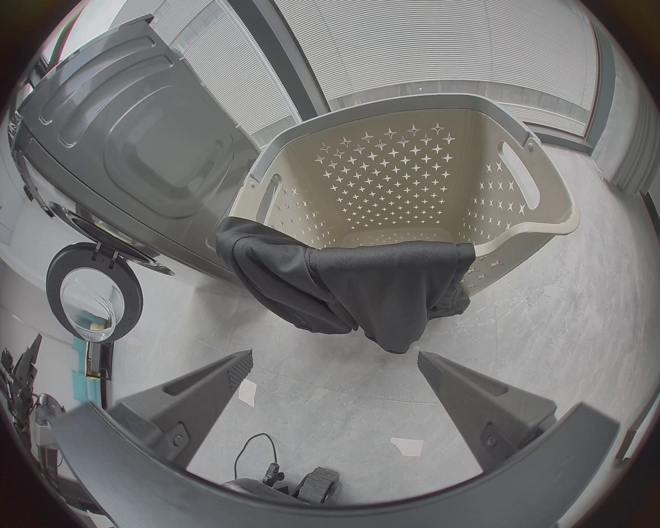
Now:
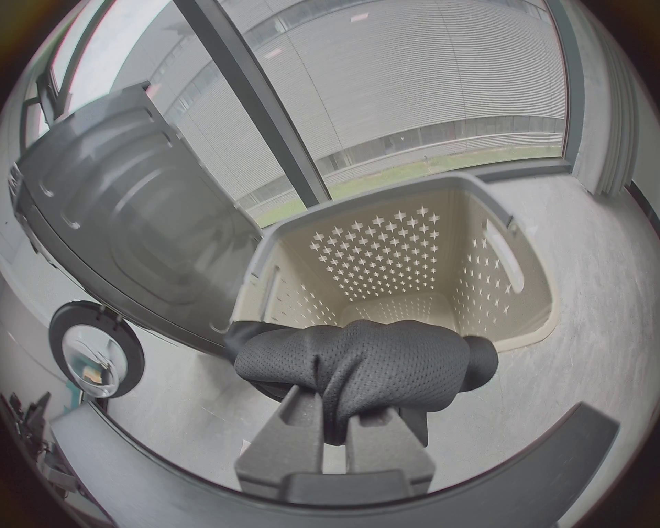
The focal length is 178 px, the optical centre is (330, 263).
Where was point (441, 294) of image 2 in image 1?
[446, 230]
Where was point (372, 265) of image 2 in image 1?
[379, 187]
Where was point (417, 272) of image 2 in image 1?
[424, 201]
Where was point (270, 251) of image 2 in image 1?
[272, 159]
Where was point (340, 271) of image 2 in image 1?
[345, 191]
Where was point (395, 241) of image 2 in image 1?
[406, 161]
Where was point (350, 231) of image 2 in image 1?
[359, 144]
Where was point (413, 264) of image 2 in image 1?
[421, 190]
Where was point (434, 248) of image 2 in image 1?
[445, 173]
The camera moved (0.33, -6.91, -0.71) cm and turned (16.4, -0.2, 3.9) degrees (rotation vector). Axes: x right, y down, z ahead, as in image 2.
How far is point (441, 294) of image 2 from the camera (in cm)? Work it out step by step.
In image 1: (446, 230)
Lens distortion: too large to triangulate
Estimated depth ≈ 44.6 cm
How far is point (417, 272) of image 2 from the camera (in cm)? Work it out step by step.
In image 1: (424, 201)
Lens distortion: too large to triangulate
Estimated depth ≈ 41.4 cm
